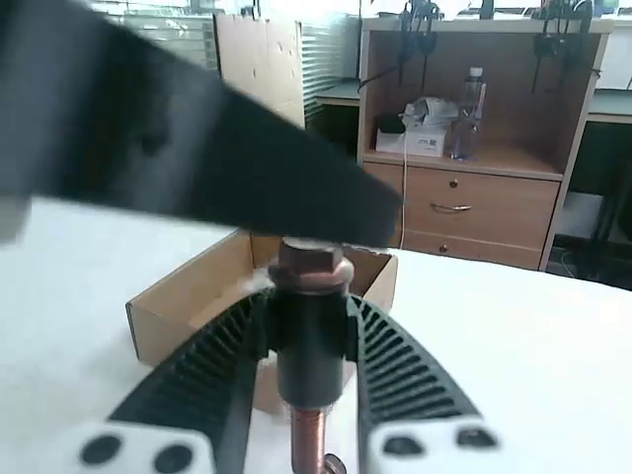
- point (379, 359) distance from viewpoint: 10 cm.
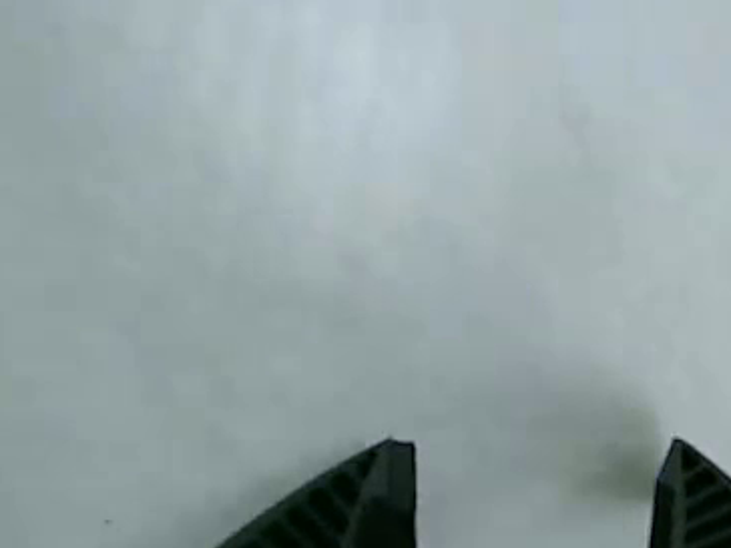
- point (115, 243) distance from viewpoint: 14 cm.
